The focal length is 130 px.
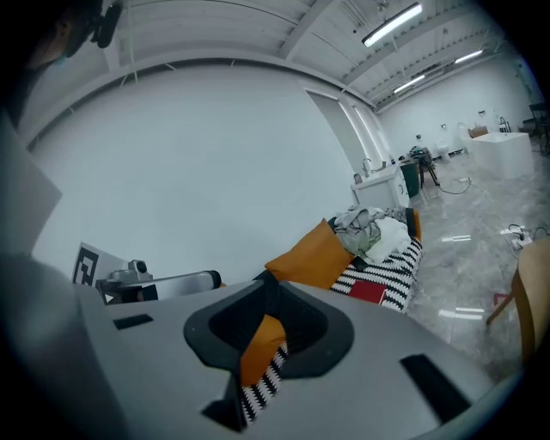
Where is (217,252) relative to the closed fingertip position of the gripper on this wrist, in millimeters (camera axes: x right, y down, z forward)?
(-331, 151, 609)

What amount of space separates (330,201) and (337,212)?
0.14 meters

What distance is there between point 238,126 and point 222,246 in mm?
888

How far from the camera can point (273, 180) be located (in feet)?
3.09

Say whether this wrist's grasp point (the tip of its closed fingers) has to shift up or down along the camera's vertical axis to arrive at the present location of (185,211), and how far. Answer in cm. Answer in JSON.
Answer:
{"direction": "up", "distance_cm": 8.7}

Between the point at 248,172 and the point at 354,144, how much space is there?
231.7cm

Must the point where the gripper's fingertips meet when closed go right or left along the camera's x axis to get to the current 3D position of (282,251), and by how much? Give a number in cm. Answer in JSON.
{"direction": "right", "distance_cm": 5.7}

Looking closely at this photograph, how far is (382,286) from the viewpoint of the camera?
48.4 centimetres

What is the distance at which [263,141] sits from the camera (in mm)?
950

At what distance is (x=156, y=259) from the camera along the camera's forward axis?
0.56 meters

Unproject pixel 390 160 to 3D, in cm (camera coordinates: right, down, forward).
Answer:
(173.2, -86.4, 147.6)

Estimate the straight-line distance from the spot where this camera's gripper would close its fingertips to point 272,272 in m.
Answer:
0.63

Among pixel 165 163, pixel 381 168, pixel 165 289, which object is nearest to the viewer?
pixel 165 289

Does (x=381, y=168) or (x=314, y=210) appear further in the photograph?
(x=381, y=168)

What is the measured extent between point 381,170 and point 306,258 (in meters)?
1.86

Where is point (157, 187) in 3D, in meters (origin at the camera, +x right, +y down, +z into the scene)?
(-0.687, -0.175, 0.597)

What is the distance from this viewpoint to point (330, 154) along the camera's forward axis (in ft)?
4.31

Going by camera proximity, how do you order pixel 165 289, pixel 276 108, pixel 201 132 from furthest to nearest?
1. pixel 276 108
2. pixel 201 132
3. pixel 165 289

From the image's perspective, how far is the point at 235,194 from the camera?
80.6 cm

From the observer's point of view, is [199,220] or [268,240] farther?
[268,240]

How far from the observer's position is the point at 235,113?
0.87 metres

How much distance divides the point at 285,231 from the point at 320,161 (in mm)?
818

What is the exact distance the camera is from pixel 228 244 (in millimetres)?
748

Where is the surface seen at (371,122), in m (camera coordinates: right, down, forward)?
(2.639, -2.610, 2.588)

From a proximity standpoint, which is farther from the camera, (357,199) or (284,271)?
(357,199)

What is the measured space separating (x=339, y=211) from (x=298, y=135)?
864 millimetres

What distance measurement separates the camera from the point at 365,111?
261.1 cm
